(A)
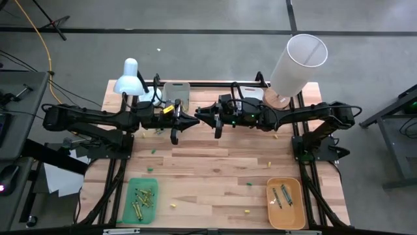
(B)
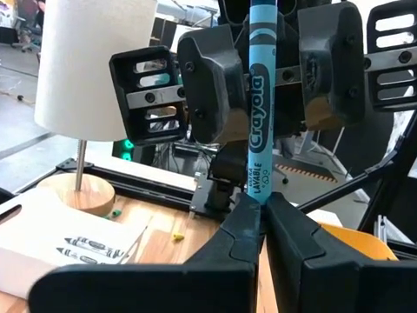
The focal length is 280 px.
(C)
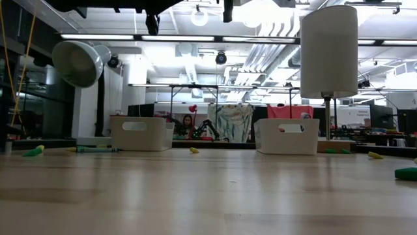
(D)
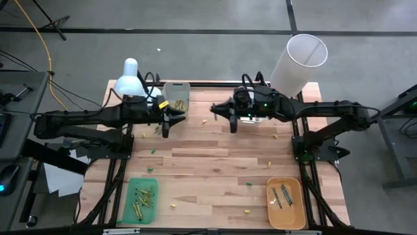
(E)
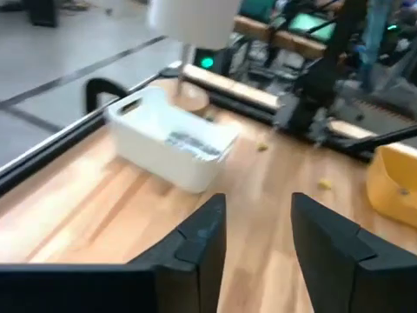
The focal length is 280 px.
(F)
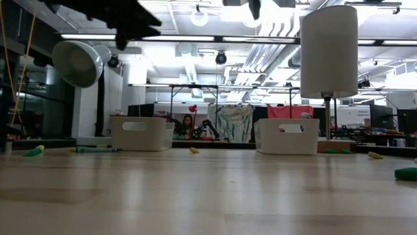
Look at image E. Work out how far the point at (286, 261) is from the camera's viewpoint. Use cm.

40

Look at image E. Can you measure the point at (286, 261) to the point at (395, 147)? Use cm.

54

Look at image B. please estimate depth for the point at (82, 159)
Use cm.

57

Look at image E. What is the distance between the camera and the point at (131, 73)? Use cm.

272

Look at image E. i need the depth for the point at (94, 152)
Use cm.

50

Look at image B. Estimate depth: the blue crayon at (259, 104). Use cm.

10

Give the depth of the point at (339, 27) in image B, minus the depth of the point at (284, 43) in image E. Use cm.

-142

